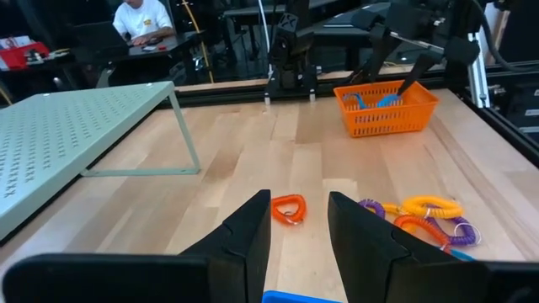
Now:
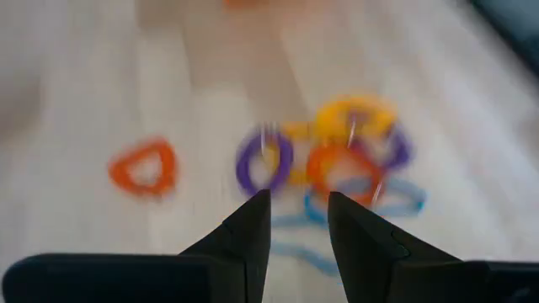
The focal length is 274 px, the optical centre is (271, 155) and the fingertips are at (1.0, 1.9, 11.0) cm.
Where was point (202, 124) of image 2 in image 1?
[326, 193]
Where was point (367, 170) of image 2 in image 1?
[437, 239]
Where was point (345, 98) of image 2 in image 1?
[425, 195]
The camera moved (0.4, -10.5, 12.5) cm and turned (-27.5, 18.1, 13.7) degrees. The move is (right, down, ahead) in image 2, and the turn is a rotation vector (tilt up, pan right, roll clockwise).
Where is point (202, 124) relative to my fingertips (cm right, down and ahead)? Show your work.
Same point in image 1: (326, 193)
Lens distortion: small
With the camera's turn undone = (326, 193) rotated by (27.5, -18.1, -13.7) degrees = (229, 54)
Disparity in y = 54 - 124 = -70 px
Pixels from centre = 54 - 155 = -101 px
Depth = (focal length * move down - pixels from centre * move ahead) / disparity = (274 * (-10.5) - (-101) * 12.5) / (-70) = (-2877 - (-1262.5)) / (-70) = -1614.5 / (-70) = 23.1 cm
Right of the camera = (x - centre x) * depth / focal length = (202 - 271) * 23.1 / 274 = -5.8 cm
Down from the camera = (y - centre y) * depth / focal length = (124 - 155) * 23.1 / 274 = -2.6 cm
From the fingertips = (right, down, depth) - fingertips = (-5.8, -2.6, 23.1) - (1.0, 1.9, 11.0) = (-6.8, -4.5, 12.1) cm
Between the fingers? no
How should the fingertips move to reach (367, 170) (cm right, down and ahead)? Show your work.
Same point in image 1: (437, 239)
Lens distortion: small
With the camera's turn undone = (437, 239) rotated by (27.5, -18.1, -13.7) degrees = (332, 75)
Disparity in y = 75 - 170 = -95 px
Pixels from centre = 75 - 155 = -80 px
Depth = (focal length * move down - pixels from centre * move ahead) / disparity = (274 * (-10.5) - (-80) * 12.5) / (-95) = (-2877 - (-1000)) / (-95) = -1877 / (-95) = 19.8 cm
Right of the camera = (x - centre x) * depth / focal length = (367 - 271) * 19.8 / 274 = 6.9 cm
Down from the camera = (y - centre y) * depth / focal length = (170 - 155) * 19.8 / 274 = 1.1 cm
From the fingertips = (right, down, depth) - fingertips = (6.9, 1.1, 19.8) - (1.0, 1.9, 11.0) = (5.9, -0.8, 8.8) cm
Between the fingers? no
